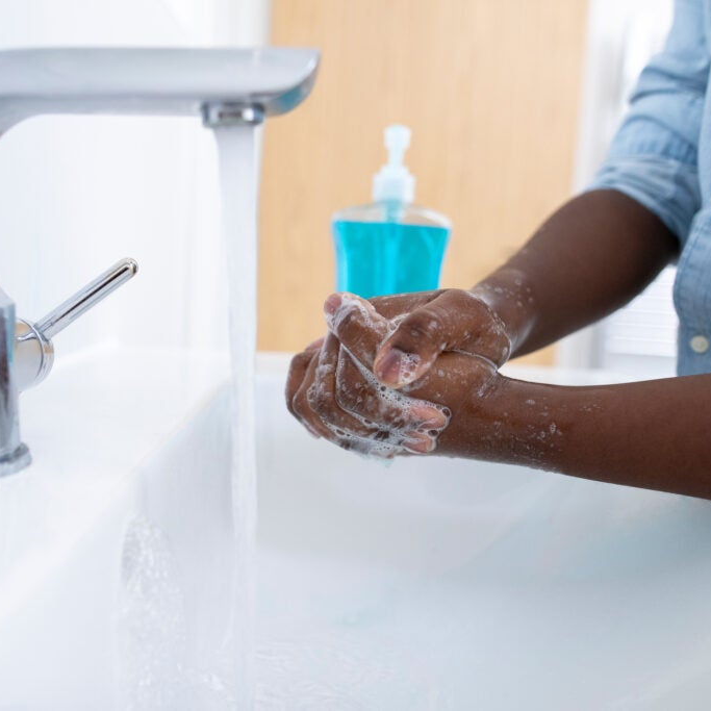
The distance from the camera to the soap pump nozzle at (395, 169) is 79.7 cm.
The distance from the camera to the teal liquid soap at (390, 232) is 79.3 cm.
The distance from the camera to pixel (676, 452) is 46.6 cm.
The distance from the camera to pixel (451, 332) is 49.5 cm.
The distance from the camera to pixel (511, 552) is 58.5 cm.
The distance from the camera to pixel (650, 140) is 67.5 cm.
